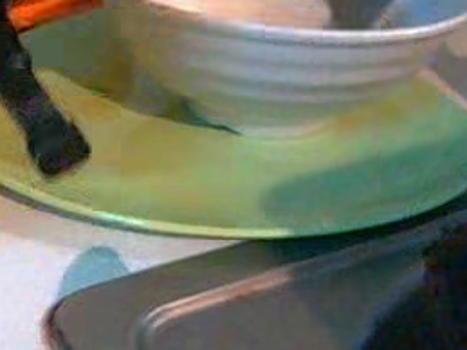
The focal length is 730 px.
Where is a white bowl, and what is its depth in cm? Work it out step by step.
Pixel: (255, 73)
Edges: (118, 30), (449, 30)
Apparent span = 449 - 118 = 331 px
Physical span ≈ 12.1 cm
Distance from the camera = focal length * physical span / apparent span = 730 * 12.1 / 331 = 26.7 cm
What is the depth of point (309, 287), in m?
0.247
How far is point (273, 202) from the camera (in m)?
0.274
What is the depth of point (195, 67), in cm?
26.8
